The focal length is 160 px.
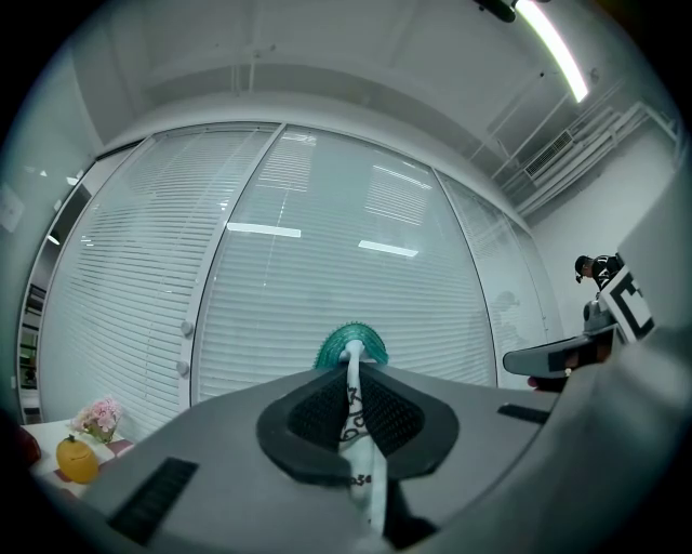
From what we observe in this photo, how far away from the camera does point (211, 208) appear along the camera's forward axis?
0.45 metres

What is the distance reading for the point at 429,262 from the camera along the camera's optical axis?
0.63m

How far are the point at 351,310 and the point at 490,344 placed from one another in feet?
2.19

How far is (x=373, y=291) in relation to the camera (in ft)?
1.67

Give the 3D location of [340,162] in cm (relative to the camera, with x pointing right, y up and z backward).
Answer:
(-3.9, 59.4, -72.8)

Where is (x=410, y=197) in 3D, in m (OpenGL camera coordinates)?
(0.328, 0.429, -0.771)

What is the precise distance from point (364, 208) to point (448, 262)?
0.44 meters

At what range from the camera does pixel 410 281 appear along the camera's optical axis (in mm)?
564

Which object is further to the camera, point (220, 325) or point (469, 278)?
point (469, 278)

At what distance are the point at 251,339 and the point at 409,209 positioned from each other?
0.81m

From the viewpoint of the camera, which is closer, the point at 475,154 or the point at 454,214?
the point at 454,214

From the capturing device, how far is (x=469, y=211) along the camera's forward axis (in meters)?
0.95

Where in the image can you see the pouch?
(354,403)

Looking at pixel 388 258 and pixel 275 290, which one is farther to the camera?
pixel 388 258

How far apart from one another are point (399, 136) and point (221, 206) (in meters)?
1.45

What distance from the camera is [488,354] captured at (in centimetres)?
54.5

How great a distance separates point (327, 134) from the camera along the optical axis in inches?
32.44

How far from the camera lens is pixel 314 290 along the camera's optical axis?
458 millimetres
